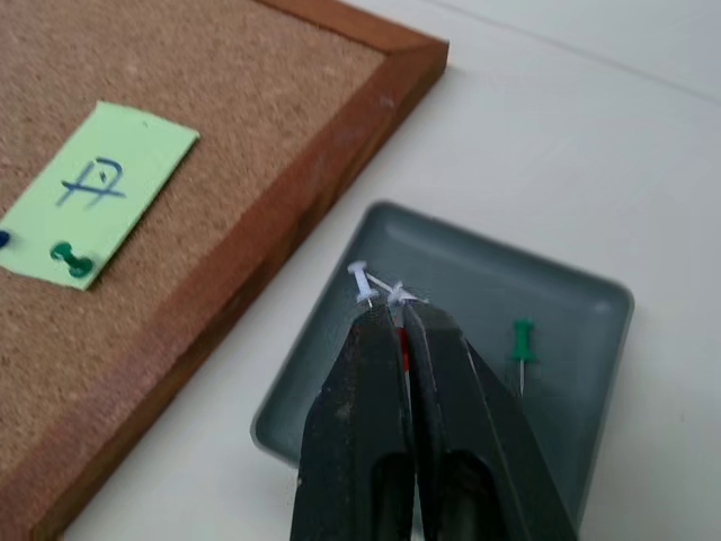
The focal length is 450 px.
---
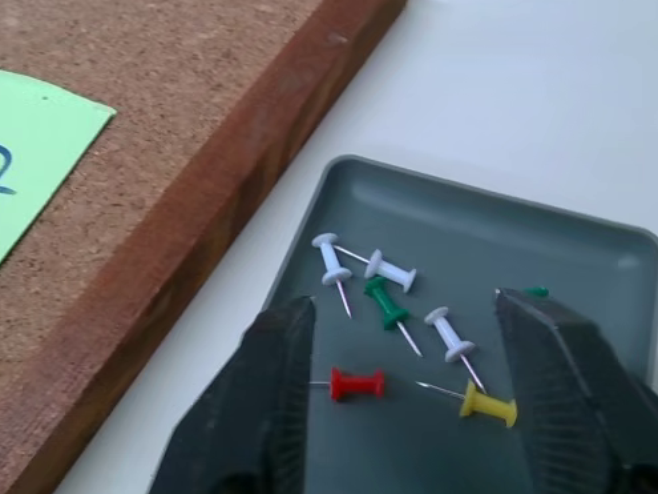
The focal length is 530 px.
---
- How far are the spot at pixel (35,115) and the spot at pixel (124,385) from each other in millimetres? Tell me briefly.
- Around 91 mm, point to point.
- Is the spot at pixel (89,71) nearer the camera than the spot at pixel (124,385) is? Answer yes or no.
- no
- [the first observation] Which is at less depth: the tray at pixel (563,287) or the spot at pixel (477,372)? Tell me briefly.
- The spot at pixel (477,372) is closer to the camera.
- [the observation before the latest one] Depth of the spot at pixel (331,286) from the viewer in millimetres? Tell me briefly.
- I'd say 145 mm.
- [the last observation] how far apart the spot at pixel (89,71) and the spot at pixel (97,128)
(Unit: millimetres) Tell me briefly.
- They're about 26 mm apart.
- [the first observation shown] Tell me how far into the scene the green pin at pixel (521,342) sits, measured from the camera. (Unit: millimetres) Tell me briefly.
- Looks like 138 mm.
